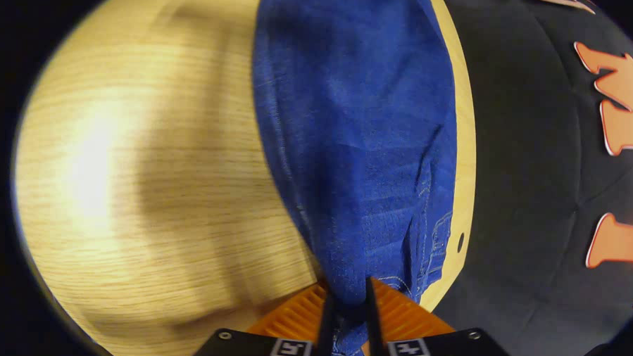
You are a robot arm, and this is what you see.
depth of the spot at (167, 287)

~6.6 centimetres.

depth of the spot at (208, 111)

~7.7 centimetres.

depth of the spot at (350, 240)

~11.4 centimetres.

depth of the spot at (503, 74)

~39.7 centimetres.

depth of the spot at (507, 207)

~43.7 centimetres.

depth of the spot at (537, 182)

~36.0 centimetres.

